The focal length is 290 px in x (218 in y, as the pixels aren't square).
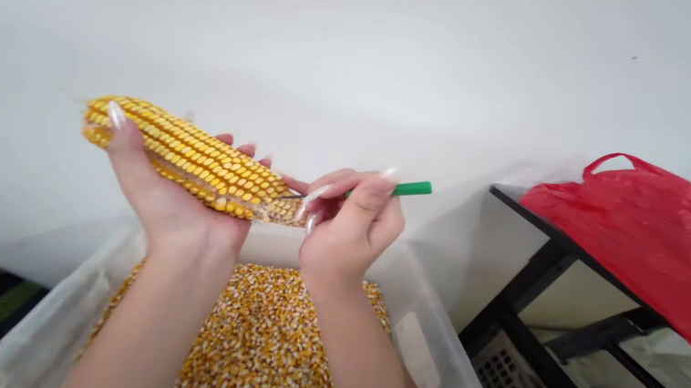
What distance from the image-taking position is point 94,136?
0.557 ft

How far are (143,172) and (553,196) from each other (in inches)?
17.18

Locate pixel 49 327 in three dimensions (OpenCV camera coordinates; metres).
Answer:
(-0.310, 0.181, 0.311)

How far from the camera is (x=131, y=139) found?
0.513 ft

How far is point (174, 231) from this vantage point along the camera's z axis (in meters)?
0.17

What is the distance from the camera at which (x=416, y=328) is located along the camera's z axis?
1.676 feet

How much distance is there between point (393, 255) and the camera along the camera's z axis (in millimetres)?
625

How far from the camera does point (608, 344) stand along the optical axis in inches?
17.78

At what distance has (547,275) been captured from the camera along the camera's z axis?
49.7 cm

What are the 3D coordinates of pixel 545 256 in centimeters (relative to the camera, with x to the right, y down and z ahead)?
(29.6, 11.8, 48.2)

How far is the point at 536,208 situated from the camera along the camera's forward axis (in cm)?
39.0

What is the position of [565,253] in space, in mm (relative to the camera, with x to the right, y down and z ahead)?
(309, 107, 459)

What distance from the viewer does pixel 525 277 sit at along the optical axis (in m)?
0.52
